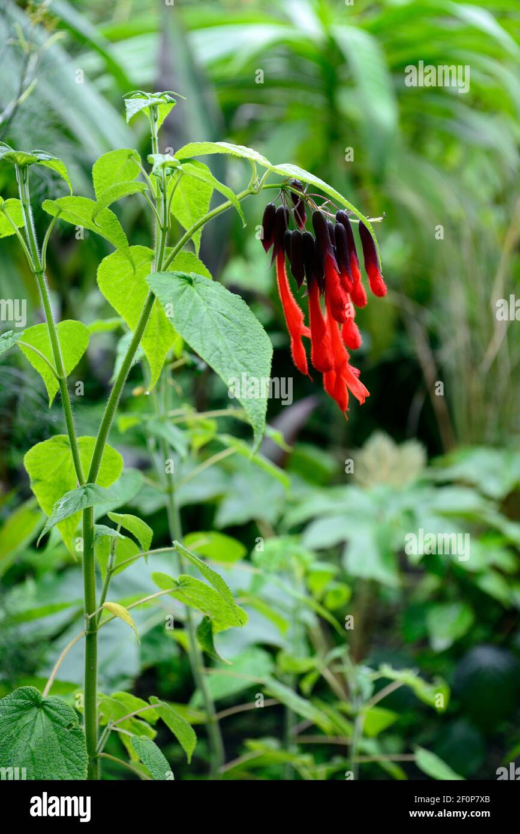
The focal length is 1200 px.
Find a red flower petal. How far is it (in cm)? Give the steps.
Pixel: (291, 316)
Endpoints: (278, 252), (305, 375)
Size in pixels = √((305 − 278)² + (375 − 252)²) = 126 px
Real size ≈ 6.6 cm
Depth = focal length × real size ÷ size in pixels = 1200 × 6.6 ÷ 126 = 62.9 cm
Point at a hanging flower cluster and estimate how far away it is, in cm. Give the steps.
Pixel: (322, 282)
Endpoints: (298, 181), (346, 410)
Size in pixels = √((346 − 298)² + (410 − 181)²) = 234 px
Real size ≈ 12.0 cm
Depth = focal length × real size ÷ size in pixels = 1200 × 12.0 ÷ 234 = 61.5 cm
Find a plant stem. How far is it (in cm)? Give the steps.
Pixel: (87, 513)
Endpoints: (96, 774), (152, 119)
Size in pixels = √((152 − 96)² + (774 − 119)²) = 657 px
Real size ≈ 34.4 cm
Depth = focal length × real size ÷ size in pixels = 1200 × 34.4 ÷ 657 = 62.8 cm
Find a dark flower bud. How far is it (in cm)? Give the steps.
Pixel: (372, 262)
Endpoints: (360, 221), (380, 295)
Size in pixels = √((380 − 360)² + (295 − 221)²) = 77 px
Real size ≈ 4.0 cm
Depth = focal length × real size ÷ size in pixels = 1200 × 4.0 ÷ 77 = 62.3 cm
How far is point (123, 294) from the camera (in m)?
0.626
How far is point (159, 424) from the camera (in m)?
0.834
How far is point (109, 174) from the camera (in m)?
0.613
